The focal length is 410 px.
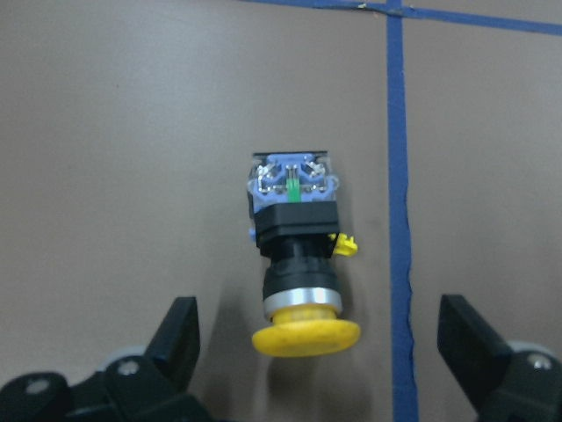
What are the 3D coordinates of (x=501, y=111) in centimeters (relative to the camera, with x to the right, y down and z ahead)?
(11.9, -5.5, 22.8)

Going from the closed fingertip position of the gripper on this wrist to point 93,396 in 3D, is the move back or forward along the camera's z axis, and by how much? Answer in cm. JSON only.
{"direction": "back", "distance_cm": 6.3}

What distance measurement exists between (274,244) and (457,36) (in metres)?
0.185

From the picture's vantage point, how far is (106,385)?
0.095 metres

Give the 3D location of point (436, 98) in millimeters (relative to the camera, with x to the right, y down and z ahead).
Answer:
(83, -62, 230)

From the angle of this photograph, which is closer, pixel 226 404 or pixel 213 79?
pixel 226 404

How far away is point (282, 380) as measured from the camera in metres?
0.164

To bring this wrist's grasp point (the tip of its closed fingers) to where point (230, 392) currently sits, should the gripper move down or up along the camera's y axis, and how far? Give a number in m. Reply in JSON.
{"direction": "down", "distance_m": 0.033}

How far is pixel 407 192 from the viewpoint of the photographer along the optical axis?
0.203 metres

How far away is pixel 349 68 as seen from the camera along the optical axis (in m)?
0.236

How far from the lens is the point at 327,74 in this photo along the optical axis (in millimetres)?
233

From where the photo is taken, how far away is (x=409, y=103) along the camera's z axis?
0.747 ft

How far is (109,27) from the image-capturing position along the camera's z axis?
24.0 centimetres

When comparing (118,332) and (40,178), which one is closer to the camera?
(118,332)

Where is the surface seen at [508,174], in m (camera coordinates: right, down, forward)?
(0.113, -0.018, 0.211)

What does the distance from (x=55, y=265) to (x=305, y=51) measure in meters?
0.172

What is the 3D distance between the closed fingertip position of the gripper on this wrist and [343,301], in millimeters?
24

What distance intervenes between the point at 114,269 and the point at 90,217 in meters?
0.029

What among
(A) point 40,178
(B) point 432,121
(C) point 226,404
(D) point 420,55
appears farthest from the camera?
(D) point 420,55

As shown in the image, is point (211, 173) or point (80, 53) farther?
point (80, 53)

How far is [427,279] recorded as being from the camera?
0.605ft

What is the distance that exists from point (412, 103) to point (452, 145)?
3.3cm

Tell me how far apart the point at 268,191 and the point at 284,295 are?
0.144 feet

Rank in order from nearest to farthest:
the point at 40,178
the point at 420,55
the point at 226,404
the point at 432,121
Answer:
the point at 226,404
the point at 40,178
the point at 432,121
the point at 420,55

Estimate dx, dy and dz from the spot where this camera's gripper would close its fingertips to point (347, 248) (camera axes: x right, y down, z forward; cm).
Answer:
(1.4, -2.2, 1.5)

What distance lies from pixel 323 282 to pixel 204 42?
163 millimetres

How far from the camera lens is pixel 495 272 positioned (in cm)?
18.7
